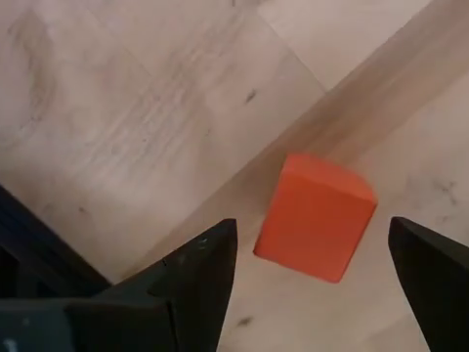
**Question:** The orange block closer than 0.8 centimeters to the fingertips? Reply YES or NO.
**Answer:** NO

